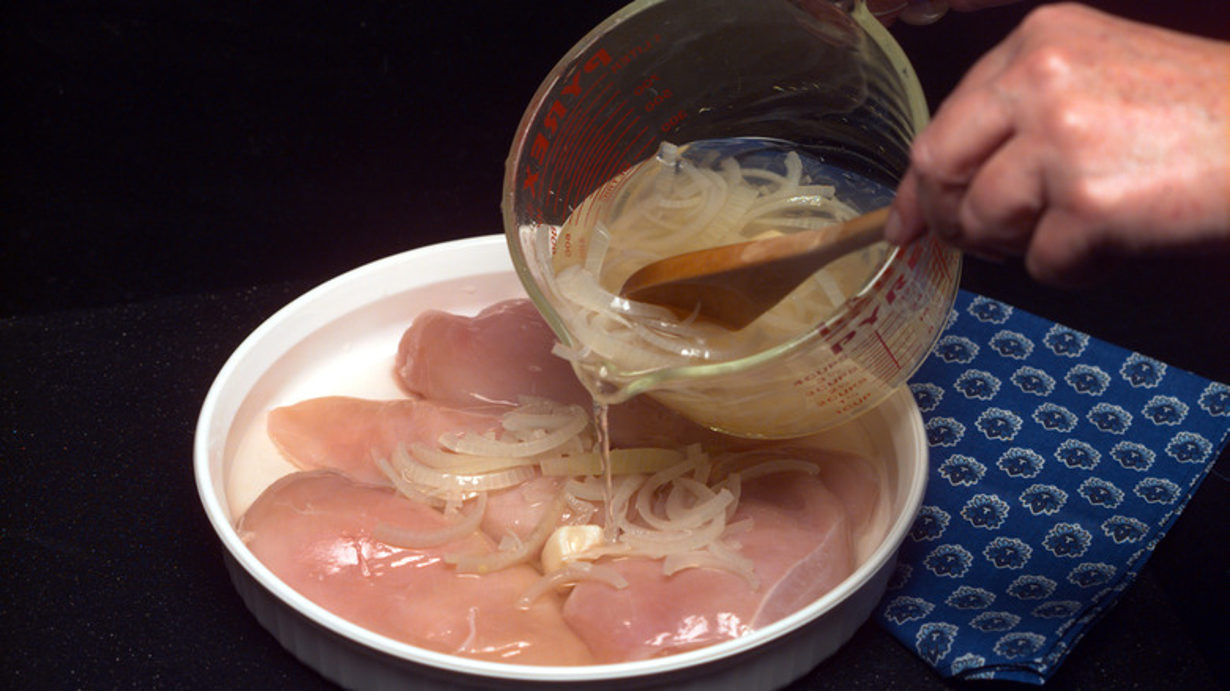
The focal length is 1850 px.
> How much distance separates the camera from the raw chicken breast located at <396, 576>? Tell me briefly.
The depth is 669 mm.
